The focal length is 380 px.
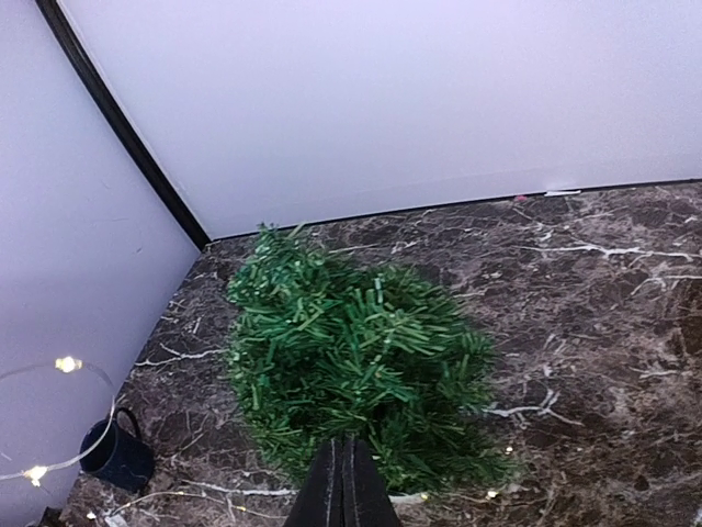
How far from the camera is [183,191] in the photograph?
82.8 cm

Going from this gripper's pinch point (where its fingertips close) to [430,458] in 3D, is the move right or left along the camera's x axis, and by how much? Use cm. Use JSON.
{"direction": "right", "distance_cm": 4.9}

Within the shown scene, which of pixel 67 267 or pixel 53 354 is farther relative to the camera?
pixel 67 267

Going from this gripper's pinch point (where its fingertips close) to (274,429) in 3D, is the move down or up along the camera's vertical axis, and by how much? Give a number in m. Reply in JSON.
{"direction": "down", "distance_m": 0.050}

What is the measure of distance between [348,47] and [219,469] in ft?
2.074

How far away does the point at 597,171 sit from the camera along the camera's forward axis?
0.534m

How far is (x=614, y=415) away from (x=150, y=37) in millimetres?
901

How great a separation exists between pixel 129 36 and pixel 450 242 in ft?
2.325

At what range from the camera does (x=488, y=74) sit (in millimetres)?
487

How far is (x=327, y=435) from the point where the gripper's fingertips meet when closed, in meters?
0.101

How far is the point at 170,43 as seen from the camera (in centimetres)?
56.0

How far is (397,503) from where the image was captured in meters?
0.329

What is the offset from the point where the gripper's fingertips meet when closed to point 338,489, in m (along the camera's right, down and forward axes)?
(-0.001, -0.002, -0.020)

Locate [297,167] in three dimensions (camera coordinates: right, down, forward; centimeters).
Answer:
(-8.3, -18.6, 70.3)

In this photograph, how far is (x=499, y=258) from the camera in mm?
511

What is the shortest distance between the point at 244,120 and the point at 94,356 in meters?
0.547

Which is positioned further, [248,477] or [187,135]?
[187,135]

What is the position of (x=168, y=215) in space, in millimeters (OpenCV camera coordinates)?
(-418, -118, 841)

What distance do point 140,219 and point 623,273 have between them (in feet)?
2.992

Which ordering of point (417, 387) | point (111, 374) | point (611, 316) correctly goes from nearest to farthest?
1. point (417, 387)
2. point (611, 316)
3. point (111, 374)

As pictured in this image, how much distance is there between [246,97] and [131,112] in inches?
11.80

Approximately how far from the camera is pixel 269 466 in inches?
16.14

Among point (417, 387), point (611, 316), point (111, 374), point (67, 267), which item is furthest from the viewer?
point (111, 374)

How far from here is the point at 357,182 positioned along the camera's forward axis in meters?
0.696

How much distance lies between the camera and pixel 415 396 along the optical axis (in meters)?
0.177

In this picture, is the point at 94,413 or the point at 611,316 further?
the point at 94,413

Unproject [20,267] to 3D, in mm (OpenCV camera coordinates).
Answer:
(-568, 5, 498)
